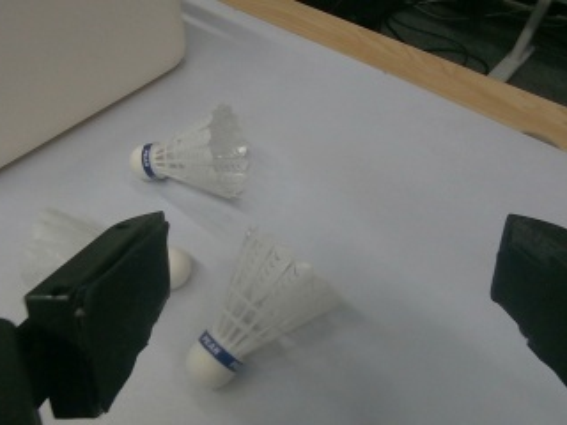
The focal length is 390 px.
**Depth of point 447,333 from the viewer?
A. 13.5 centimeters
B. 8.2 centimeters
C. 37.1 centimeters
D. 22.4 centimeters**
D

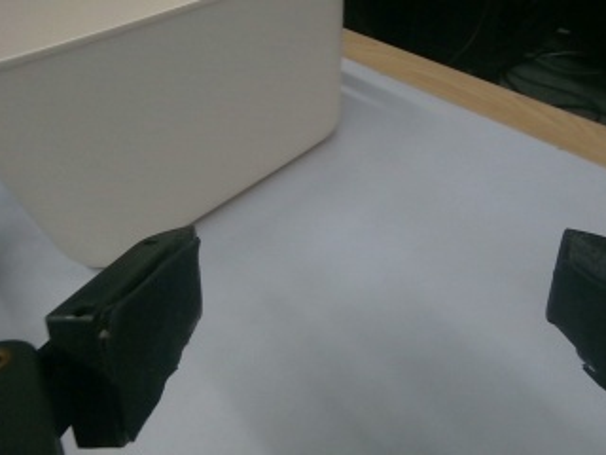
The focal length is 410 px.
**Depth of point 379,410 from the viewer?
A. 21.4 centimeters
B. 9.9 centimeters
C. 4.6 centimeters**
A

